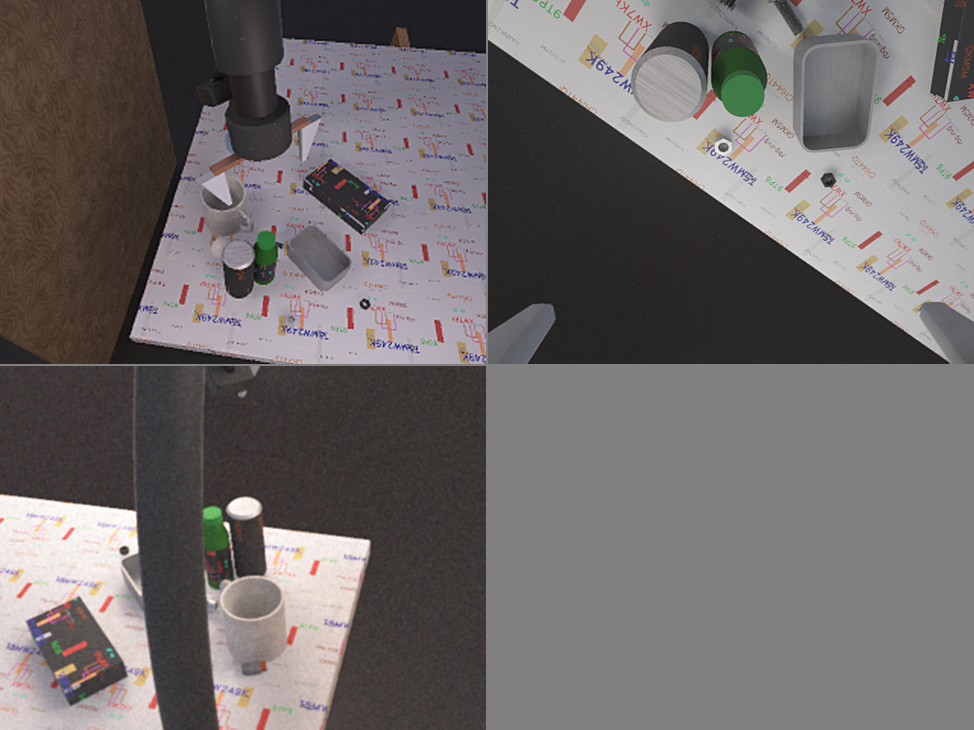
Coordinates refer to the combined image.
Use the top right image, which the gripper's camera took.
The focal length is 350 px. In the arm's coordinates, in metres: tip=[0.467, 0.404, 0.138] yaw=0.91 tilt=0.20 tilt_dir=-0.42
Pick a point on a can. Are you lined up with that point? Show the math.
Can: at (672, 74)
Where the gripper would land: (722, 97)
Offset right in the picture: about -0.033 m
Offset up in the picture: about 0.025 m
Picture right, in the arm's axes = (cos(yaw), sin(yaw)) = (cos(0.91), sin(0.91)) = (0.614, 0.790)
Picture up, in the arm's axes = (-sin(yaw), cos(yaw)) = (-0.790, 0.614)
Move = offset right * picture right + offset up * picture up = -0.033 * (0.614, 0.790) + 0.025 * (-0.790, 0.614) = (-0.040, -0.011) m
Goal = tip + move = (0.467, 0.404) + (-0.040, -0.011) = (0.427, 0.393) m
Distance to move = sqrt((-0.040)^2 + (-0.011)^2) = 0.041 m
Lined up (within 0.02 m)? 0.041 >= 0.02, so no
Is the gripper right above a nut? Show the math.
Nut: at (720, 140)
Where the gripper would land: (722, 97)
Offset right in the picture: about -0.003 m
Offset up in the picture: about -0.083 m
Picture right, in the arm's axes = (cos(yaw), sin(yaw)) = (cos(0.91), sin(0.91)) = (0.614, 0.790)
Picture up, in the arm's axes = (-sin(yaw), cos(yaw)) = (-0.790, 0.614)
Move = offset right * picture right + offset up * picture up = -0.003 * (0.614, 0.790) + (-0.083) * (-0.790, 0.614) = (0.064, -0.053) m
Goal = tip + move = (0.467, 0.404) + (0.064, -0.053) = (0.531, 0.351) m
Distance to move = sqrt(0.064^2 + (-0.053)^2) = 0.083 m
Lined up (within 0.02 m)? 0.083 >= 0.02, so no
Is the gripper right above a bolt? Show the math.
Bolt: at (789, 16)
Where the gripper would land: (722, 97)
Offset right in the picture: about 0.066 m
Offset up in the picture: about 0.045 m
Picture right, in the arm's axes = (cos(yaw), sin(yaw)) = (cos(0.91), sin(0.91)) = (0.614, 0.790)
Picture up, in the arm's axes = (-sin(yaw), cos(yaw)) = (-0.790, 0.614)
Move = offset right * picture right + offset up * picture up = 0.066 * (0.614, 0.790) + 0.045 * (-0.790, 0.614) = (0.005, 0.080) m
Goal = tip + move = (0.467, 0.404) + (0.005, 0.080) = (0.472, 0.484) m
Distance to move = sqrt(0.005^2 + 0.080^2) = 0.080 m
Lined up (within 0.02 m)? 0.080 >= 0.02, so no
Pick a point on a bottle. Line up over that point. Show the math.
Bottle: at (738, 74)
Where the gripper would land: (722, 97)
Offset right in the picture: about 0.011 m
Offset up in the picture: about 0.024 m
Picture right, in the arm's axes = (cos(yaw), sin(yaw)) = (cos(0.91), sin(0.91)) = (0.614, 0.790)
Picture up, in the arm's axes = (-sin(yaw), cos(yaw)) = (-0.790, 0.614)
Move = offset right * picture right + offset up * picture up = 0.011 * (0.614, 0.790) + 0.024 * (-0.790, 0.614) = (-0.012, 0.023) m
Goal = tip + move = (0.467, 0.404) + (-0.012, 0.023) = (0.455, 0.427) m
Distance to move = sqrt((-0.012)^2 + 0.023^2) = 0.026 m
Lined up before the move (within 0.02 m)? 0.026 >= 0.02, so no
